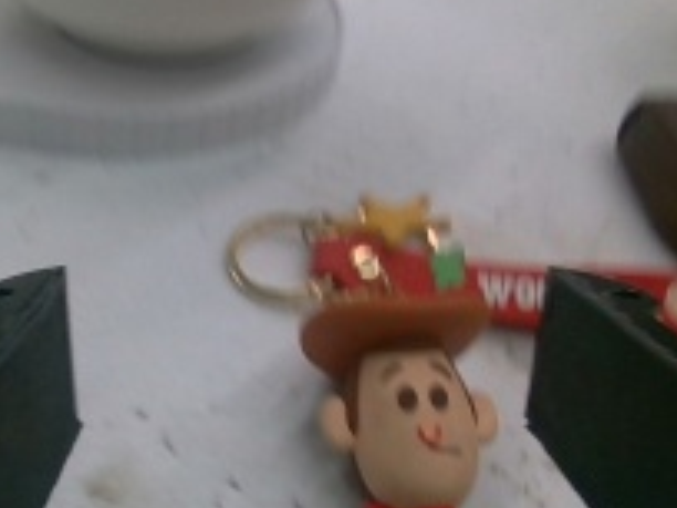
- What's the range from the camera to the cowboy keychain near column 409, row 469 (millimetres)?
- 138 mm
- What's the range from the camera to the strap near column 512, row 293 (millimetres)?
- 202 mm
- What's the range from the camera to pixel column 117, row 436 (millimetres)?
- 147 mm
- What's the range from the camera to pixel column 346, row 154 (millimetres)?
- 251 mm
- What's the range from the camera to pixel column 237, row 244 (millimetres)?
- 203 mm
- What's the range from the camera to pixel column 297, row 489 (millimetres)?
- 149 mm
- Tell me the distance from the viewpoint to pixel column 396, row 127. Answer in millimetres.
- 272 mm
